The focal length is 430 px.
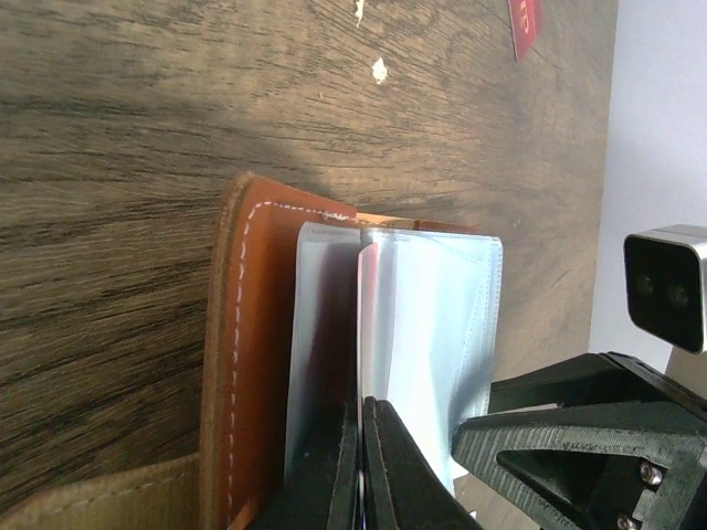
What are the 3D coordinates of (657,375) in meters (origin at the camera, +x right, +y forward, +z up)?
(0.131, 0.186, -0.047)

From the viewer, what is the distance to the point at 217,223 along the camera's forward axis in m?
0.08

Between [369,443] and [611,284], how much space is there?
60.6 centimetres

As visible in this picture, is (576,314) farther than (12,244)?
Yes

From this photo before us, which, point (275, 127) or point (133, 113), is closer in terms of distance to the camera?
point (133, 113)

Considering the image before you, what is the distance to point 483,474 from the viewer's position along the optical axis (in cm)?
15.4

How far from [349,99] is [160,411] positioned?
0.299ft

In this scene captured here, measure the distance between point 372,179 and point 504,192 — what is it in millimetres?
125

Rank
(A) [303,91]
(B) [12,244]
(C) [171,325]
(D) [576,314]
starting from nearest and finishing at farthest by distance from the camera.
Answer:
1. (B) [12,244]
2. (C) [171,325]
3. (A) [303,91]
4. (D) [576,314]

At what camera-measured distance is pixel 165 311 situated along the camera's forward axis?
0.271ft

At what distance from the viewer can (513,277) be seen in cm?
26.1

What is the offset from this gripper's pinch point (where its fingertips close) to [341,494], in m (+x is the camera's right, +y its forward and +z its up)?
(-0.003, -0.035, 0.003)

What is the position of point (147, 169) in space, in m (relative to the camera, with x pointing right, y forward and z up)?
(-0.038, 0.077, 0.018)

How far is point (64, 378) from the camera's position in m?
0.07

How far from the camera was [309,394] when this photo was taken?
3.41 inches

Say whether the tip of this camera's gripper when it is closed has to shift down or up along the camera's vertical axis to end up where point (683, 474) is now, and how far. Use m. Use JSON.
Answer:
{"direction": "down", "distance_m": 0.031}

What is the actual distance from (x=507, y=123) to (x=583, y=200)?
0.24 m

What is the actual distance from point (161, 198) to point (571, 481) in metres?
0.17

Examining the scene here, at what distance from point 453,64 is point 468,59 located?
0.02 metres

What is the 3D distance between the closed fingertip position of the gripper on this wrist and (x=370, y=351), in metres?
0.02

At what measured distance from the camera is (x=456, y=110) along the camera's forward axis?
17.6cm

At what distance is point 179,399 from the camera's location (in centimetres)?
8.7

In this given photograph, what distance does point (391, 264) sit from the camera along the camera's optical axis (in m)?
0.13

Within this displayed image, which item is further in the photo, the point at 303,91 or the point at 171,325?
the point at 303,91

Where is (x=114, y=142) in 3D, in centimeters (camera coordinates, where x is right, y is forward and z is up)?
(-4.1, 7.2, 2.1)

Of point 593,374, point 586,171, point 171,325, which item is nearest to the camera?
point 171,325

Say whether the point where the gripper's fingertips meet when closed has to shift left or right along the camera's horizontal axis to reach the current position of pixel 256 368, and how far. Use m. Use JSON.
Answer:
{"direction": "left", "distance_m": 0.019}
